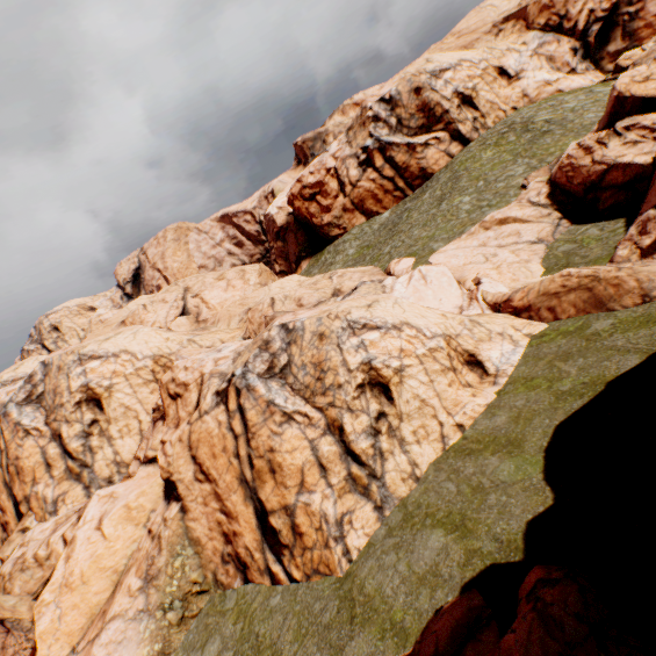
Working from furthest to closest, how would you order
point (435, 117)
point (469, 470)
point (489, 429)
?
point (435, 117) > point (489, 429) > point (469, 470)

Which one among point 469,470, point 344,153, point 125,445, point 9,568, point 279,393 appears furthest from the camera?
point 344,153

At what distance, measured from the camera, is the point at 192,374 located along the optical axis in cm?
1902

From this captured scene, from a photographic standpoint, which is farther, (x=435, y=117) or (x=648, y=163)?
(x=435, y=117)

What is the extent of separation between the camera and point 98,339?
33.3 metres

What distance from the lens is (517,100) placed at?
1969 inches

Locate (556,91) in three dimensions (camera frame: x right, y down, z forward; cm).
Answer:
(3040, -3161, 4927)

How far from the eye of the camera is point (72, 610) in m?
16.1

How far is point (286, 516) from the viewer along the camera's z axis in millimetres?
13736

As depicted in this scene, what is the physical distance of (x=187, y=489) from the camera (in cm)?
1646

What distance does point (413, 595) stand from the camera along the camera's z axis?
10.2 m

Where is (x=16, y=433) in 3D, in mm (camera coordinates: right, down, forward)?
(-25023, 8447, 29470)

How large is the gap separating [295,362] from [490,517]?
879 cm

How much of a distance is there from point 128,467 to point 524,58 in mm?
68992

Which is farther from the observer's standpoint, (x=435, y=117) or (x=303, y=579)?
(x=435, y=117)

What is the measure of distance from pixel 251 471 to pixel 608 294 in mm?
15625

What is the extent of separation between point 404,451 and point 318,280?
2320cm

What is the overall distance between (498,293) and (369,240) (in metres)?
28.5

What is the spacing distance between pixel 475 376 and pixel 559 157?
23.8 meters

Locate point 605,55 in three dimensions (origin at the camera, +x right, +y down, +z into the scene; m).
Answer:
(39.11, -38.59, 52.24)

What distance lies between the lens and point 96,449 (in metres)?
28.9

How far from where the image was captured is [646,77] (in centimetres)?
2181

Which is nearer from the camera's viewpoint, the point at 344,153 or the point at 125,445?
the point at 125,445
